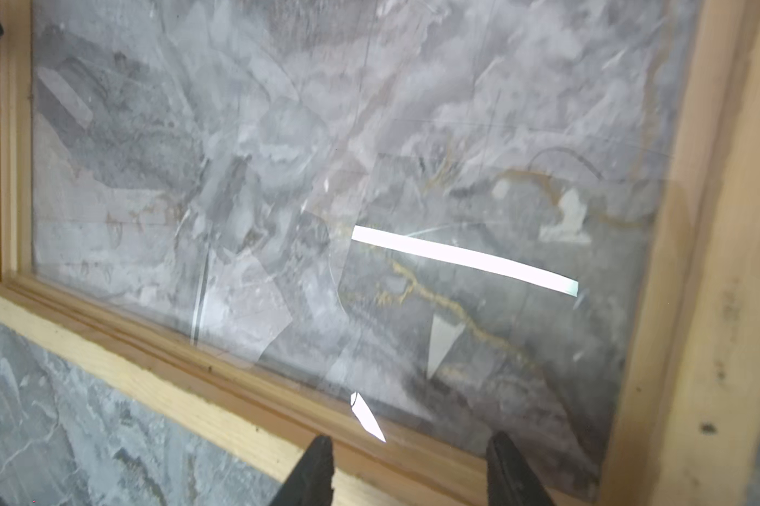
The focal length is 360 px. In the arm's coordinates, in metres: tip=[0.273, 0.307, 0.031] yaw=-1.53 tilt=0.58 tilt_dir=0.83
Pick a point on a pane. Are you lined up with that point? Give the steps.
Pane: at (286, 86)
Where the gripper would land: (433, 415)
Error right in the picture ≈ -0.055 m
Error up in the picture ≈ 0.101 m
Picture right, in the arm's axes = (cos(yaw), sin(yaw)) = (cos(-1.53), sin(-1.53)) = (0.041, -0.999)
Picture up, in the arm's axes = (-sin(yaw), cos(yaw)) = (0.999, 0.041)
Move = error right × picture right + error up × picture up = -0.055 × (0.041, -0.999) + 0.101 × (0.999, 0.041) = (0.099, 0.059) m
Target = tip + move = (0.273, 0.307) + (0.099, 0.059) = (0.372, 0.366) m
Distance to move = √(0.099² + 0.059²) = 0.115 m
Lined up (within 0.02 m)? 0.115 ≥ 0.02, so no
